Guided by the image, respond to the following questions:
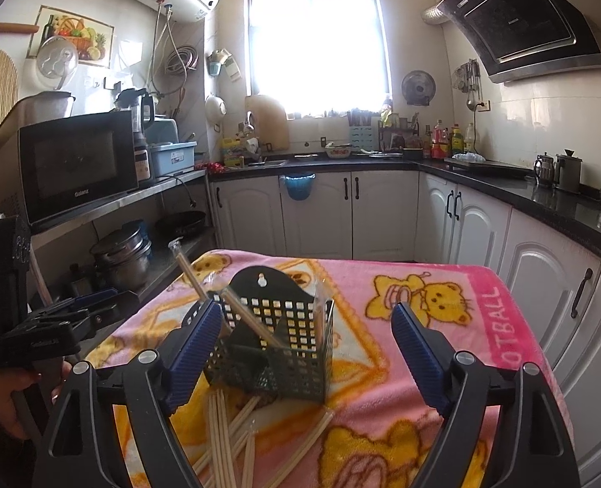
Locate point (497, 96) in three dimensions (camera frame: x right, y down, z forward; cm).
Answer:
(122.6, -91.6, 104.3)

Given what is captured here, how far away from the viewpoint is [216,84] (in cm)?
165.5

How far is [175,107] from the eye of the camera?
1.451 meters

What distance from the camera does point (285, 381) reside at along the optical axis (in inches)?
10.88

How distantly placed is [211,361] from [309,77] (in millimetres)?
2081

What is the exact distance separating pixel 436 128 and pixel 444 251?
34.67 inches

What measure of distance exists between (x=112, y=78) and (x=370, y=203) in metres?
1.679

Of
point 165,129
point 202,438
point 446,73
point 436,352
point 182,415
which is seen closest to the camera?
point 436,352

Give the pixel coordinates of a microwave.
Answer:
(77, 164)

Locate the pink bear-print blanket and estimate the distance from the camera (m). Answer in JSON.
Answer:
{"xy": [434, 306], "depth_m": 0.434}

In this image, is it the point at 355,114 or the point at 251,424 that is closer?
the point at 251,424

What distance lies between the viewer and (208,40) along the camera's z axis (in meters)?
1.390

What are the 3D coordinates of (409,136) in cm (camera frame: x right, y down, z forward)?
(80.9, -79.7, 167.2)

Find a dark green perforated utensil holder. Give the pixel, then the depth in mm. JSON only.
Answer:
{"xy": [275, 340], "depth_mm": 258}

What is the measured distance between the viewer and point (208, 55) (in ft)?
4.725

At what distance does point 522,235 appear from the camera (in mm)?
543

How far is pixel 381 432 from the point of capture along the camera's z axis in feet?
0.752

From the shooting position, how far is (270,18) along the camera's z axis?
156.5 centimetres

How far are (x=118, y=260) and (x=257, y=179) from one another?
913 millimetres

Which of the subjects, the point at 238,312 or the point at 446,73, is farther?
the point at 446,73
